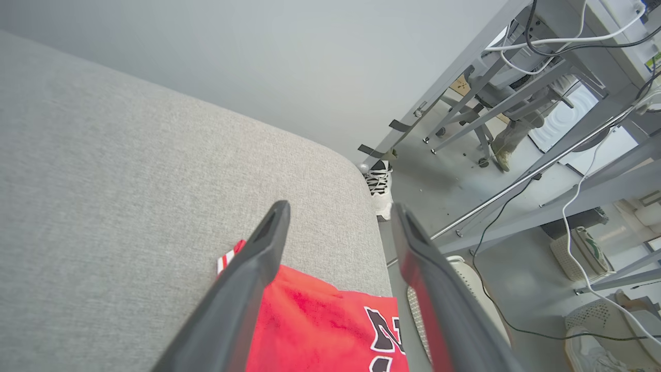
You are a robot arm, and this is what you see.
### Along the viewing direction, how far away is point [435, 203]?
138.1 cm

### Distance of the sneaker located at [380, 185] from the lens?
90.0 cm

### Camera distance of point [363, 86]?
49.8 cm

